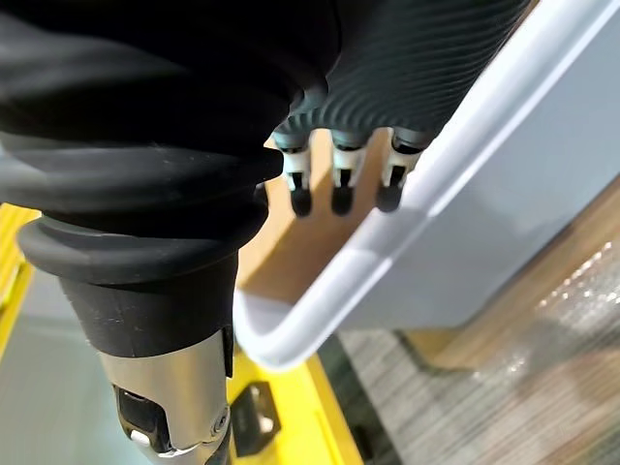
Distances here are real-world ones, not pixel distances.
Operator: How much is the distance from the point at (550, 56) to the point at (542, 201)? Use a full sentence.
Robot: The direct distance between the point at (550, 56) and the point at (542, 201) works out to 8.7 in.
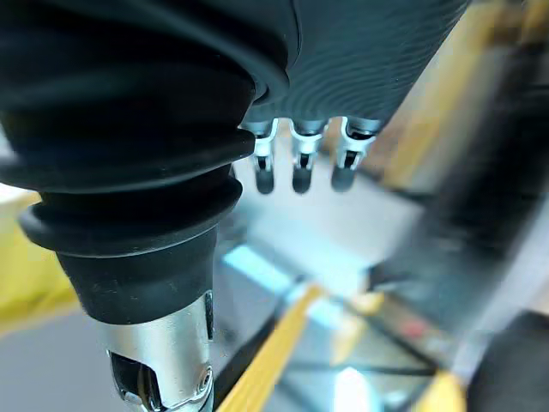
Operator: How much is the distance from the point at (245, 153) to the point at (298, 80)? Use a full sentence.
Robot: The direct distance between the point at (245, 153) and the point at (298, 80) works out to 1.1 in.
